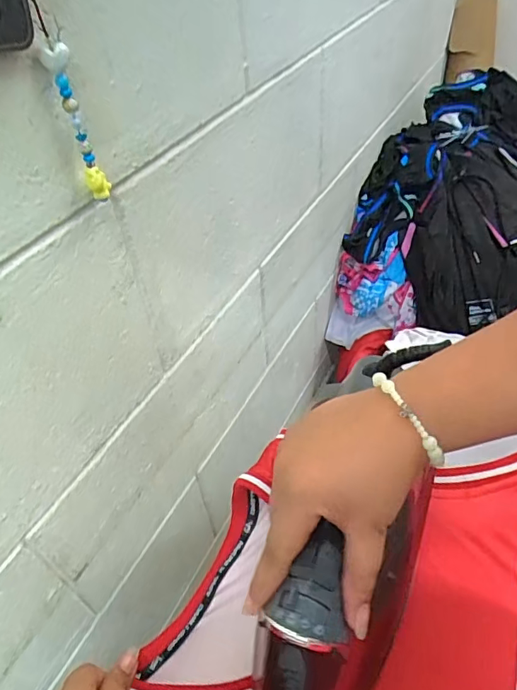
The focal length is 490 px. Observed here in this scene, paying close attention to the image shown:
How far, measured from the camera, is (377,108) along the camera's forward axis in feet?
3.329

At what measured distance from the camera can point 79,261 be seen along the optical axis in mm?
361

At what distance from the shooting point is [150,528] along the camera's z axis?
1.914 ft

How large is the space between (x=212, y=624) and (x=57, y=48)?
42.6 centimetres

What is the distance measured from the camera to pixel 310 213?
2.486 ft

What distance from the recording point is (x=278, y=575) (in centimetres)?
27.9

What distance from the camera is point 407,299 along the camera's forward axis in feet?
2.965

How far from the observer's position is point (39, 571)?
43.7 cm

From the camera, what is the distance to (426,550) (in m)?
0.413

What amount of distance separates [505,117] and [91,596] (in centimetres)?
109.1

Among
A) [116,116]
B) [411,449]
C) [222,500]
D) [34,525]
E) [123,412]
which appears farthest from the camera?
[222,500]

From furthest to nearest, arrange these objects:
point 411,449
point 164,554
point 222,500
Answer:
point 222,500 > point 164,554 > point 411,449

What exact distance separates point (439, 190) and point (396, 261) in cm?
14.5

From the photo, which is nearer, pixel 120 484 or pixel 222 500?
pixel 120 484

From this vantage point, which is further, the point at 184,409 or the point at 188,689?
the point at 184,409

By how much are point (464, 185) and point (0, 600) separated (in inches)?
35.74

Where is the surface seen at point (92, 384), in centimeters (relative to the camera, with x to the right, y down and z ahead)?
(-14.3, 3.4, 41.9)

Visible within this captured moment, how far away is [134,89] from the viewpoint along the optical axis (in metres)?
0.358

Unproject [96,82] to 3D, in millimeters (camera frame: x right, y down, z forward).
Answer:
(-111, -179, 331)

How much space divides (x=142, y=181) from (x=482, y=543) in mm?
416

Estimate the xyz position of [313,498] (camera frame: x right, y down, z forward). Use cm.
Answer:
(3.0, 8.5, 26.8)

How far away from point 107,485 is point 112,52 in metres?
0.377

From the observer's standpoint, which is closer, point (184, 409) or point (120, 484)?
point (120, 484)
